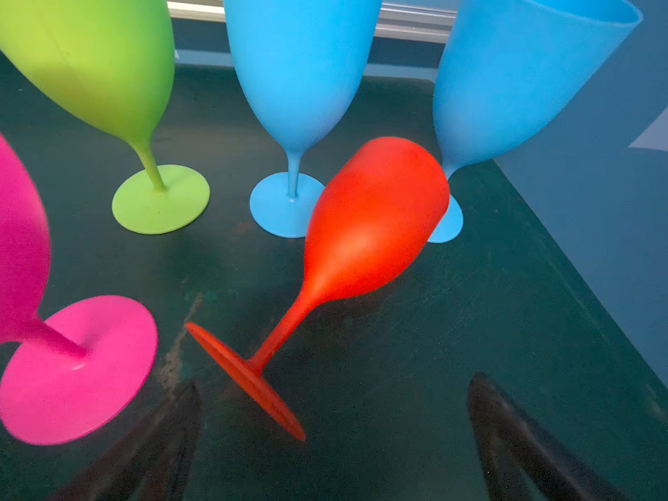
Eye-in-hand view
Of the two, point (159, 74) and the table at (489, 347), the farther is the table at (489, 347).
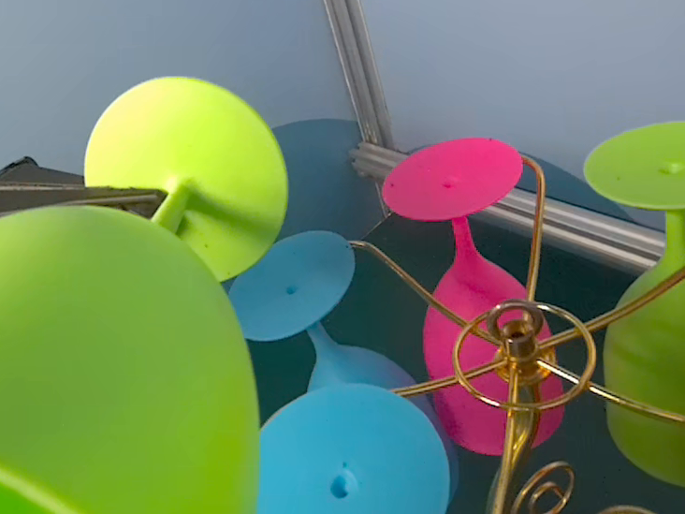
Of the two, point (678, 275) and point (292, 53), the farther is point (292, 53).
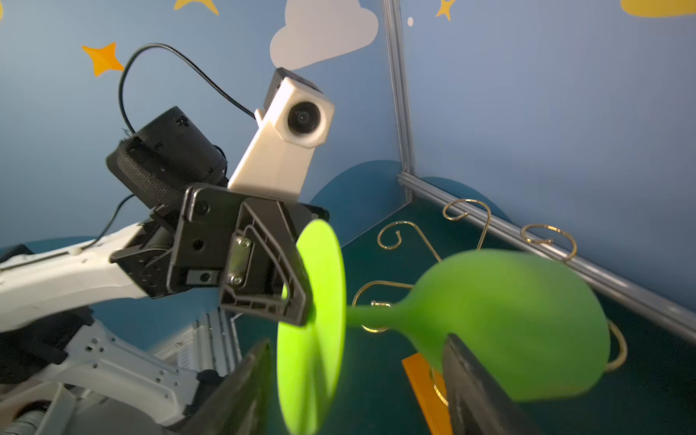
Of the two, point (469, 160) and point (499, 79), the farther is point (469, 160).
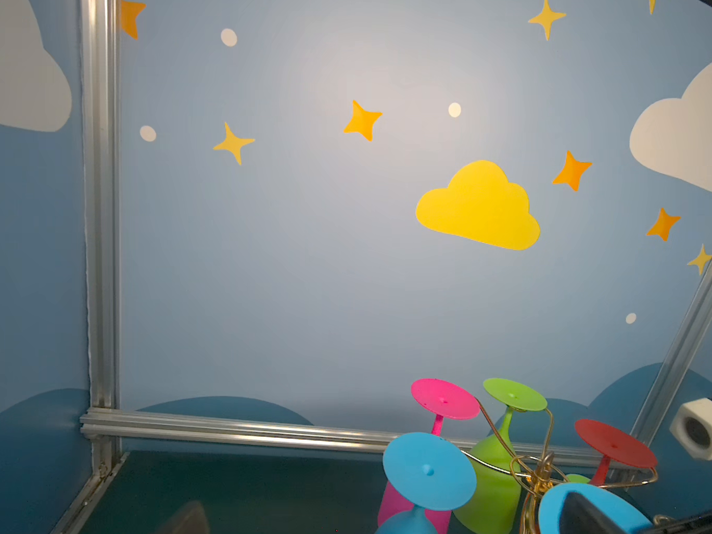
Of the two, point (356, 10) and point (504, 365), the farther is point (504, 365).
